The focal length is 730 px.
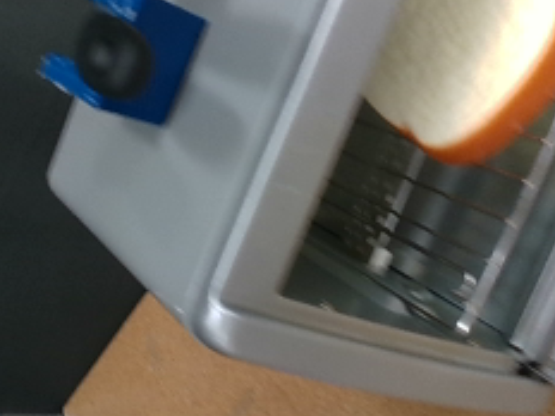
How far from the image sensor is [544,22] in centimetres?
29.0

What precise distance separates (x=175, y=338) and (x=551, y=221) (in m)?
0.454

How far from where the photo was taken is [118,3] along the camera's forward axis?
27.9 cm

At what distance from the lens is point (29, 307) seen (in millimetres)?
732

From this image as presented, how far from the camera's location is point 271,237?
0.870 ft

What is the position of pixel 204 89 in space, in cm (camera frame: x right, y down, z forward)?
(-3.0, -4.8, 29.7)

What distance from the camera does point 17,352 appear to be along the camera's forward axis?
771 mm

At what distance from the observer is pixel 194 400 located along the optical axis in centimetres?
67.3

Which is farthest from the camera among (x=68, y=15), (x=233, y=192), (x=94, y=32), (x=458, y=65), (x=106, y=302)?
(x=106, y=302)

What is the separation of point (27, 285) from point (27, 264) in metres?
0.030

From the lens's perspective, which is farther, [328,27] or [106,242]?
[106,242]

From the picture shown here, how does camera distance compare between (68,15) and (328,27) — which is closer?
(328,27)

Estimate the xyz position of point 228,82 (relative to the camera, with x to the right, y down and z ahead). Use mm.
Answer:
(-19, -49, 284)

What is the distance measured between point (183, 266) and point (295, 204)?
0.052 meters

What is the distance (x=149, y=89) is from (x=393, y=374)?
15.2 cm

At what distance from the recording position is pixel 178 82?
1.017 feet

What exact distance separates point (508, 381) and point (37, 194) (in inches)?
17.91

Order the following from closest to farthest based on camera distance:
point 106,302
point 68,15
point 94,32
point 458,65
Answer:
point 94,32
point 458,65
point 68,15
point 106,302

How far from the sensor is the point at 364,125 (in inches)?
17.50

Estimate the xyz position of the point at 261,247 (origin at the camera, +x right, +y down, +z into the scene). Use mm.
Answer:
(-6, 14, 265)

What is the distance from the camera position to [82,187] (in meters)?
0.368

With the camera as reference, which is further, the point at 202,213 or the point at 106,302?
the point at 106,302

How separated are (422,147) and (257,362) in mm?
125
